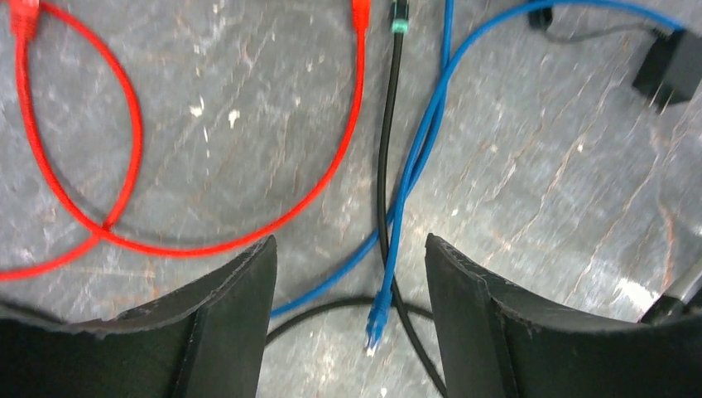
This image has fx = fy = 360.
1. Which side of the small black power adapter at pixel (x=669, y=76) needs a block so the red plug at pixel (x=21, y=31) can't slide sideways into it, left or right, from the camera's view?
left
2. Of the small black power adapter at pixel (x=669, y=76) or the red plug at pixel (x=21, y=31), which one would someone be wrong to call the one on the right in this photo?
the red plug
